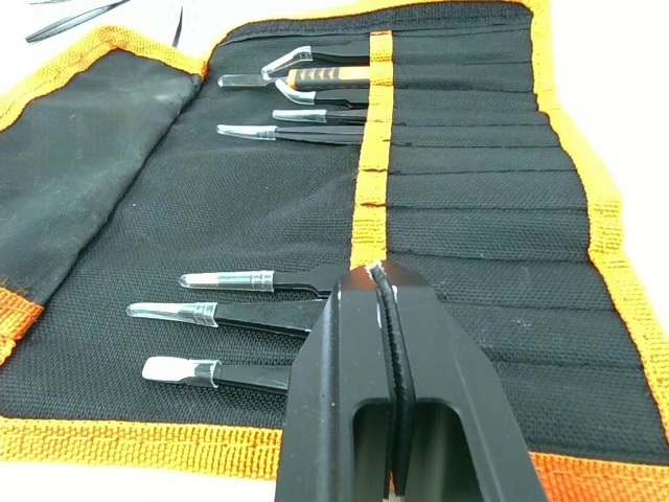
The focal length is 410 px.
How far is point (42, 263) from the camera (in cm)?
13.3
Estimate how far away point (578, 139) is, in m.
0.147
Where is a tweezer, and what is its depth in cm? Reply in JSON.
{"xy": [353, 52], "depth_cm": 19.3}
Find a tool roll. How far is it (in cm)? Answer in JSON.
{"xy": [127, 198], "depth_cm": 15.7}
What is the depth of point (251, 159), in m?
0.165
